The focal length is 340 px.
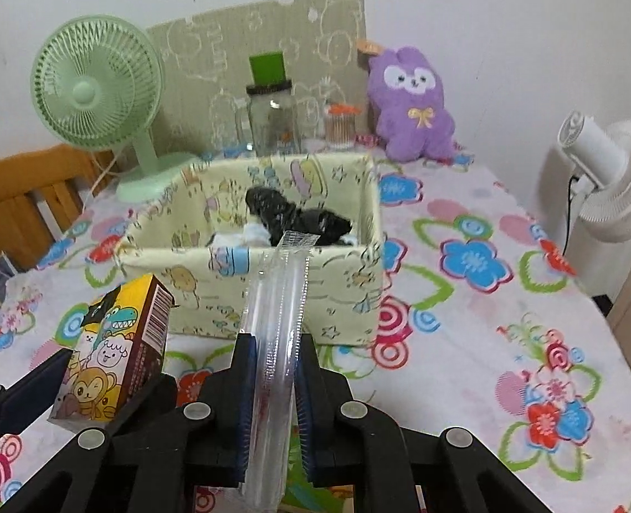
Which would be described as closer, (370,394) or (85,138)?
(370,394)

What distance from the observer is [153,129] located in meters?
0.618

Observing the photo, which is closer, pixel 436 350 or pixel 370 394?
pixel 370 394

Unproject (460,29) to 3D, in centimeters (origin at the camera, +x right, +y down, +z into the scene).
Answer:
(29.7, -43.7, 51.4)

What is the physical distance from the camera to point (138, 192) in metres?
0.514

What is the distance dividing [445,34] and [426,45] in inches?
1.94

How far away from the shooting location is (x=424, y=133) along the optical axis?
50.2 cm

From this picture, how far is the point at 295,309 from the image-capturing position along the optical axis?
0.408ft

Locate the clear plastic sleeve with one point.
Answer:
(275, 322)

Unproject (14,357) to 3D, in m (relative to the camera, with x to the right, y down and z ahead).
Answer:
(-0.332, 0.116, 0.259)

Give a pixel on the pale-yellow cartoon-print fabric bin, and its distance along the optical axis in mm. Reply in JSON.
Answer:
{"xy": [340, 295], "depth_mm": 222}

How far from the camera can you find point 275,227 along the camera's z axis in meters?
0.306

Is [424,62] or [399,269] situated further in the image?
[424,62]

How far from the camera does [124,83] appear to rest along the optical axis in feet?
1.190

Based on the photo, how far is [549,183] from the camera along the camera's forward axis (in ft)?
2.371

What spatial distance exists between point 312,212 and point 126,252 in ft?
0.521

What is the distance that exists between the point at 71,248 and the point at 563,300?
0.639 metres

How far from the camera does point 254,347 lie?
4.31 inches

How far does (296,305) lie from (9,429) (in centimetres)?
13.0
